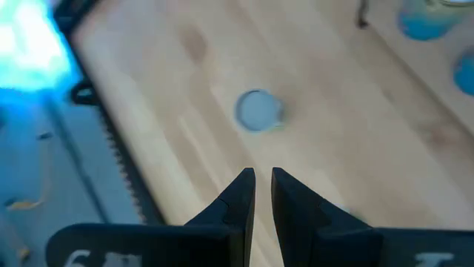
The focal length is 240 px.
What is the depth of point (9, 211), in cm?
222.6
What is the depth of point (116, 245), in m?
0.036
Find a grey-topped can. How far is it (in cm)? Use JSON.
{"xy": [258, 110], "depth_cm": 36.5}
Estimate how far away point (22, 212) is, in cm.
216.0
